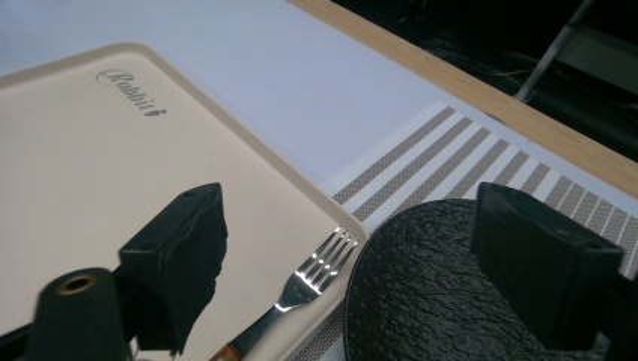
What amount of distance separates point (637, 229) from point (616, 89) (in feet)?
5.324

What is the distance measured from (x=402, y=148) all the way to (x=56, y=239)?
0.299m

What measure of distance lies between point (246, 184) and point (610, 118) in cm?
184.8

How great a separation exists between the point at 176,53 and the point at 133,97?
0.096m

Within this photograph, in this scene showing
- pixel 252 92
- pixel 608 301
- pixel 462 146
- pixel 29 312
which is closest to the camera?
pixel 608 301

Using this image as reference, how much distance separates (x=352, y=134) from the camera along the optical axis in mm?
335

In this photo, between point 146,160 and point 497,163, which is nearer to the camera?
point 146,160

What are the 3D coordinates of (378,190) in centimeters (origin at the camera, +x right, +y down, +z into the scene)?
(5.4, 0.9, 29.3)

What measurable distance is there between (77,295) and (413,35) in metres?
1.990

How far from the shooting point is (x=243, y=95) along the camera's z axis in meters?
0.360

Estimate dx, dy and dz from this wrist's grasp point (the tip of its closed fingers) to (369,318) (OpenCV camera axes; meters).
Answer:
(0.023, 0.080, 0.092)

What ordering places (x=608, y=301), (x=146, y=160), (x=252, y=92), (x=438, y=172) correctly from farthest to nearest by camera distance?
(x=252, y=92) → (x=438, y=172) → (x=146, y=160) → (x=608, y=301)

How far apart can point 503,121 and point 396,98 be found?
13.0cm

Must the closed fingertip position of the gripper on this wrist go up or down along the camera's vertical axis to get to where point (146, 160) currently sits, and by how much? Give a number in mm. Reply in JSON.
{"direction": "up", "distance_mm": 24}

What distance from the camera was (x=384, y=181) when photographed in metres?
0.300

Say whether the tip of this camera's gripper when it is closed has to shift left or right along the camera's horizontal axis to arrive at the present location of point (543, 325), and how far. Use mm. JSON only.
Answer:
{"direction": "right", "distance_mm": 39}

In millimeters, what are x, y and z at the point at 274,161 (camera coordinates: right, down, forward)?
(-39, -16, 291)

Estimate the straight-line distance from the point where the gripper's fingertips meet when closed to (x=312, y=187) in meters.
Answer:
0.161

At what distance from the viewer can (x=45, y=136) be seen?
29.1 centimetres

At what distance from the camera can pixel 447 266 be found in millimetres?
240

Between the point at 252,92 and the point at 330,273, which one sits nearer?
the point at 330,273

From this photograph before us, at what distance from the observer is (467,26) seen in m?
1.643

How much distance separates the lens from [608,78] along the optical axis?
1286 mm

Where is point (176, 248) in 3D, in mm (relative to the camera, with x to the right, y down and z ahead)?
(-28, 14, 65)

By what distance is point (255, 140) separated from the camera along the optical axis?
0.300 metres

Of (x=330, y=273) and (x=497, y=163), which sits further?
(x=497, y=163)

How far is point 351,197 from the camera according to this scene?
284mm
